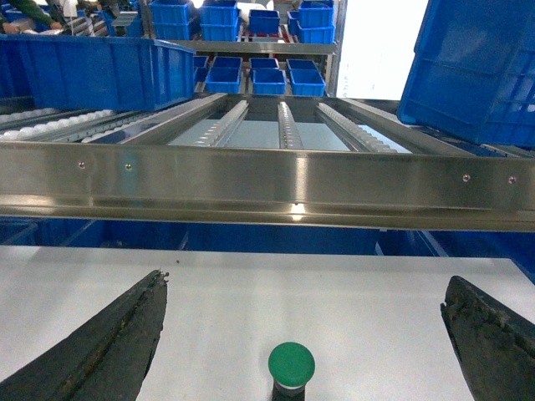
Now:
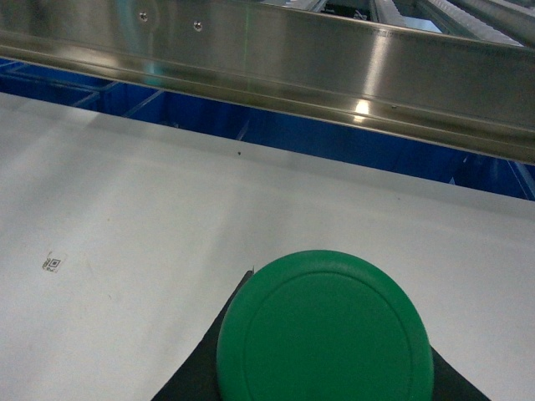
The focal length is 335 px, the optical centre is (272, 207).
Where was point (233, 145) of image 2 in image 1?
[171, 255]
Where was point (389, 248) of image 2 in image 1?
[322, 320]
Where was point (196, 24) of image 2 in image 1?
[127, 166]
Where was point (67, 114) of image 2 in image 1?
[7, 254]
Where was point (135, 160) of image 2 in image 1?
[80, 286]
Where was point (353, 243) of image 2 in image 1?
[291, 322]
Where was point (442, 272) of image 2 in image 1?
[369, 332]
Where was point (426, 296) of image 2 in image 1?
[360, 356]
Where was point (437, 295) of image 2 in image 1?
[368, 353]
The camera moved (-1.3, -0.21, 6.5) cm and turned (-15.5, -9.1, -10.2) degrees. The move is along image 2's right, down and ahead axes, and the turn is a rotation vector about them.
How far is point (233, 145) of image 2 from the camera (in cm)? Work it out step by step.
Match in image 1: (171, 255)
Lens distortion: small
Without the rotation = (171, 255) rotated by (15.5, 9.1, 10.2) degrees = (228, 151)
Disparity in y = 151 - 145 = 6 px, too small to triangulate
Depth ≈ 44.2 cm
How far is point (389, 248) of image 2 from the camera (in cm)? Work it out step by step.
Match in image 1: (322, 320)
Lens distortion: small
Without the rotation = (322, 320) rotated by (15.5, 9.1, 10.2) degrees = (361, 239)
Disparity in x = 361 - 389 = -28 px
Pixels from centre = 361 - 272 = 89 px
Depth = (focal length · move right - pixels from centre · move ahead) / disparity = (335 · (-1.3) - 89 · 6.5) / (-28) = (-435.5 - 578.5) / (-28) = -1014 / (-28) = 36.2 cm
